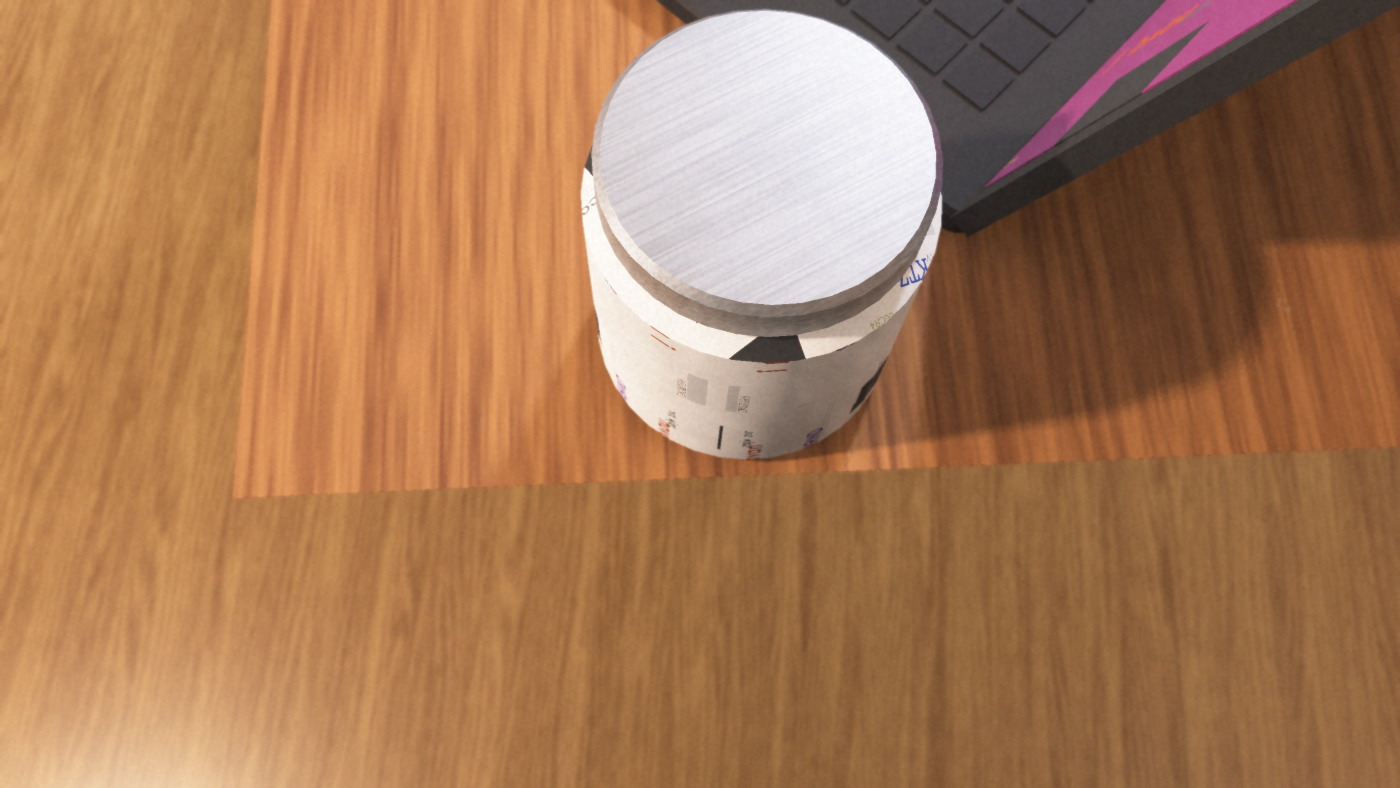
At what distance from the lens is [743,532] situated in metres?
1.255

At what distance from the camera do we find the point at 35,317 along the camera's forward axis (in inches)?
51.83

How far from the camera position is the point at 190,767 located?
1.164 m

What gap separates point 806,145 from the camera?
10.97 inches

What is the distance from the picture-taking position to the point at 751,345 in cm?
28.0

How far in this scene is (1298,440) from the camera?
364 millimetres

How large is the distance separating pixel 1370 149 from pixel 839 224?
229 mm

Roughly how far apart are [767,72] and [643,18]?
0.456 feet

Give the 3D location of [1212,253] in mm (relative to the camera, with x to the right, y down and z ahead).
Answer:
(159, -44, 385)

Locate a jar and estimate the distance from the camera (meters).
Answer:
(757,228), 0.271 meters

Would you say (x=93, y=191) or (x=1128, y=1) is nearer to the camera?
(x=1128, y=1)

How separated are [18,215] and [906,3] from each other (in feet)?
4.131

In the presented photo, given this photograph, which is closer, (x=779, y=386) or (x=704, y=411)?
(x=779, y=386)

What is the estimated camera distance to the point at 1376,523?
1275 millimetres

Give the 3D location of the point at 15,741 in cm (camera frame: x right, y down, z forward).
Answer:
(-64.6, 32.8, 116.8)

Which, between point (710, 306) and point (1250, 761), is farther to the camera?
point (1250, 761)

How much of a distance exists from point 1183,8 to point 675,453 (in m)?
0.191

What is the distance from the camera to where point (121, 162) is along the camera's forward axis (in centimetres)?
138.3
